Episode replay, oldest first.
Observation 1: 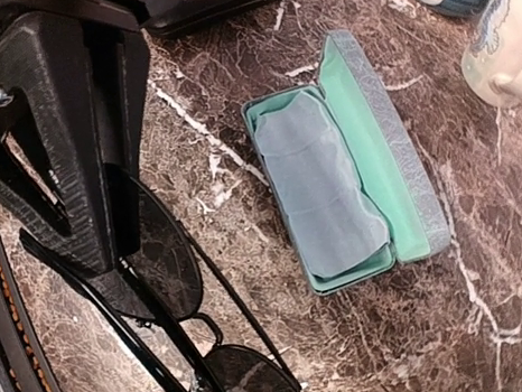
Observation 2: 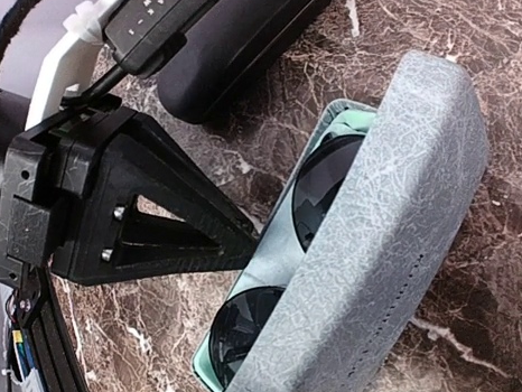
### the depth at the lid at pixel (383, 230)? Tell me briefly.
Looks like 0.081 metres.

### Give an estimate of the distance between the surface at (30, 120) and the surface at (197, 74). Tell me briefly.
About 0.117 metres, straight-line.

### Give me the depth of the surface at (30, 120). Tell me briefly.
It's roughly 0.135 metres from the lens.

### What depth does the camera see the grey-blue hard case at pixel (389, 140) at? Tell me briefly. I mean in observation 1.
Roughly 0.220 metres.

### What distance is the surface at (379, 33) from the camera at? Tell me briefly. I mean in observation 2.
I'd estimate 0.196 metres.

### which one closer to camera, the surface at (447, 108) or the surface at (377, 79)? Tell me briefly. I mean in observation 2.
Going with the surface at (447, 108).

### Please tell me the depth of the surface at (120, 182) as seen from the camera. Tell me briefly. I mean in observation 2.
About 0.138 metres from the camera.

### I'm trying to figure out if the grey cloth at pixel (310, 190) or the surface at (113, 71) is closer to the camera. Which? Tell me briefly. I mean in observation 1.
the surface at (113, 71)

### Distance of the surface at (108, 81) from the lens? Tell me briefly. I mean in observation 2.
0.142 metres, roughly.

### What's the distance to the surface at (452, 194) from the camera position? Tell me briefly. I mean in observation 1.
That's 0.297 metres.

